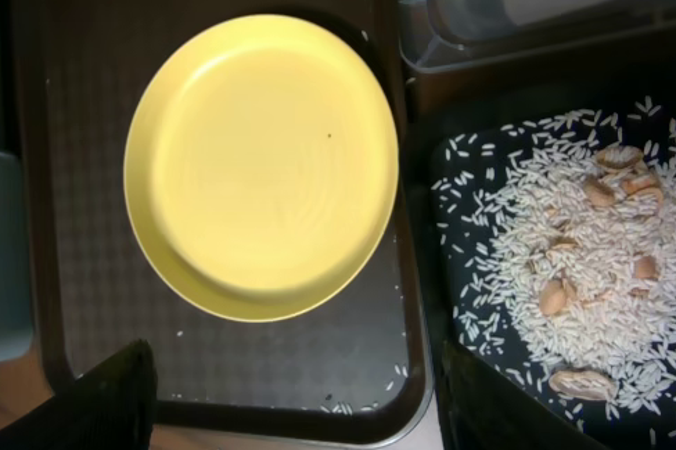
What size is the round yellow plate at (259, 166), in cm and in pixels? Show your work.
Actual size ≈ 19.3 cm
Edge pixels: (260, 15), (260, 320)
Apparent size = 320 - 15 = 305 px
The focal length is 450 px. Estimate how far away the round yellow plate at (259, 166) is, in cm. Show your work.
Distance from the camera = focal length · actual size / apparent size = 450 · 19.3 / 305 = 28.5 cm
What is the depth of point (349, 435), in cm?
26.3
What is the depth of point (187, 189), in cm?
31.0
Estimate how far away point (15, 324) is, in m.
0.36
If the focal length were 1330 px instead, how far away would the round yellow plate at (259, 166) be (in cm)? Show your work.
Distance from the camera = focal length · actual size / apparent size = 1330 · 19.3 / 305 = 84.2 cm
